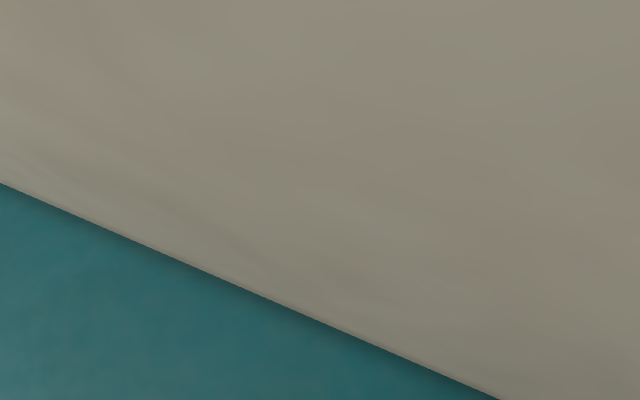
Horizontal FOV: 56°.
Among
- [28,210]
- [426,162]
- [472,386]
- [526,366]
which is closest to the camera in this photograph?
[426,162]

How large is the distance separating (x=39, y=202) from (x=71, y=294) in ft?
0.663

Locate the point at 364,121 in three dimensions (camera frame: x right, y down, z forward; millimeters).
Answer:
(24, -42, 322)

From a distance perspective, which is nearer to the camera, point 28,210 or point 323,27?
point 323,27

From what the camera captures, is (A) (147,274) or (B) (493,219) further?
(A) (147,274)

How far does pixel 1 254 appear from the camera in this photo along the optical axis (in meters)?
1.097

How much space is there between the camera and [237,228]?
2.160 feet

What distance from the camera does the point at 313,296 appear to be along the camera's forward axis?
0.815 meters

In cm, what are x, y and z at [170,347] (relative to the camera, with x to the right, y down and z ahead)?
(-24.5, 24.1, 99.1)

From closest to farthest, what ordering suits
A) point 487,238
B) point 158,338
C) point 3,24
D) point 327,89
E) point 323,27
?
point 323,27
point 327,89
point 487,238
point 3,24
point 158,338

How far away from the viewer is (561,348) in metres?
0.534

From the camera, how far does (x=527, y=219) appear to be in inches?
13.42

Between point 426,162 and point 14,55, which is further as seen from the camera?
point 14,55

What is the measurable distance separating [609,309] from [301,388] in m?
0.619

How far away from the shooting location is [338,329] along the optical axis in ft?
3.183

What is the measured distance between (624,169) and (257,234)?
17.09 inches

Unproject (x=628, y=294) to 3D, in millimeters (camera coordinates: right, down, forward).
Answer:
(189, 58, 372)

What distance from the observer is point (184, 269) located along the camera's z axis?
104.3cm

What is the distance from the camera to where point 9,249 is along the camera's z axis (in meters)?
1.099

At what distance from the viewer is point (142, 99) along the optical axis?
435mm

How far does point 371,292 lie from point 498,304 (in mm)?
179

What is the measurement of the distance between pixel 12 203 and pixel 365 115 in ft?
3.346

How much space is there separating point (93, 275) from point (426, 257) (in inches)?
29.97
